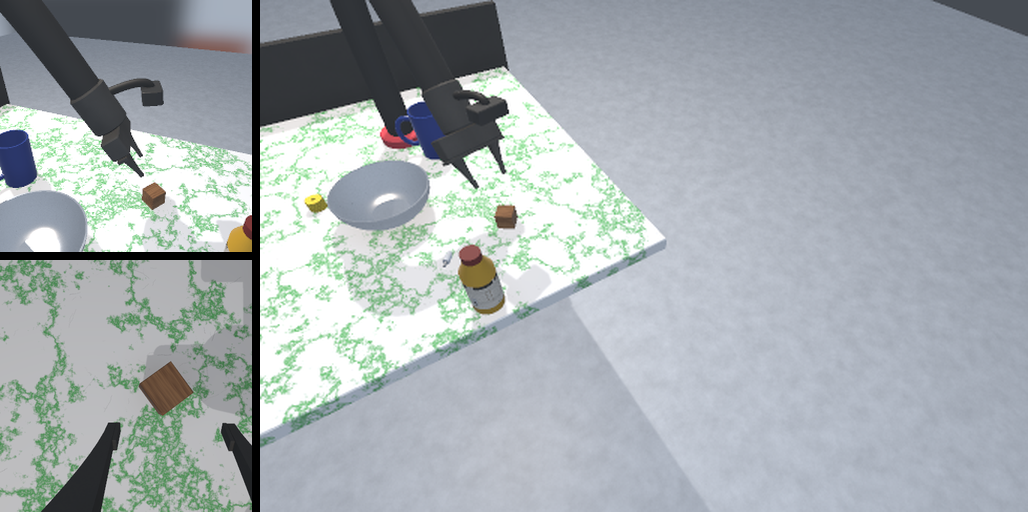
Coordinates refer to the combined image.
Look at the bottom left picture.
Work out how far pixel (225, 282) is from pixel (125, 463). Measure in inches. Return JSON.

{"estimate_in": 8.0}

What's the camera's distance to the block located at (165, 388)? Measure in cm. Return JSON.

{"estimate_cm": 17.2}

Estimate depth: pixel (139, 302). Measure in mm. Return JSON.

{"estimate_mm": 211}

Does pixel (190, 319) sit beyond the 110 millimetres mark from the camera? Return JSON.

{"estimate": true}

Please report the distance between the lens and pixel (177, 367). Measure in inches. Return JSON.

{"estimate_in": 8.1}

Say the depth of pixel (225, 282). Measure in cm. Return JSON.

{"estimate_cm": 21.0}

